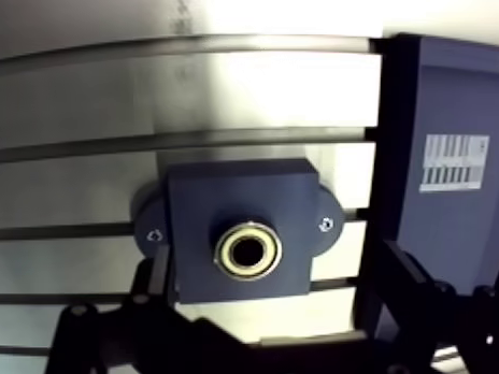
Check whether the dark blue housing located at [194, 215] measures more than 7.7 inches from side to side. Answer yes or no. no
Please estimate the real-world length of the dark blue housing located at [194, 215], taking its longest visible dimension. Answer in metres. 0.118
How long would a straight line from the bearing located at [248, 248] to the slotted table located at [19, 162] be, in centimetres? 13.5
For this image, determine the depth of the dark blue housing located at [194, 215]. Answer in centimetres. 20.5
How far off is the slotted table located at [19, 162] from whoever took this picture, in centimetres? 21.5
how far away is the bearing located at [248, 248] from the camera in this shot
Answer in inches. 8.3
